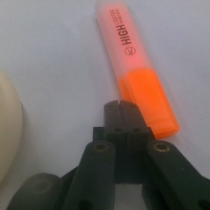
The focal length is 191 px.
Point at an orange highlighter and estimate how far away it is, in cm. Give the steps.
Location: (131, 56)
Opposite edges: (115, 76), (150, 61)
Size in pixels = √((150 − 115)² + (76 − 61)²) = 38 px
Real size ≈ 2.5 cm
Distance from the camera = focal length × real size / size in pixels = 191 × 2.5 / 38 = 12.6 cm
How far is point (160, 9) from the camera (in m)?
0.16
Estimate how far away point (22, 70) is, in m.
0.14
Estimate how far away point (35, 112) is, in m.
0.12
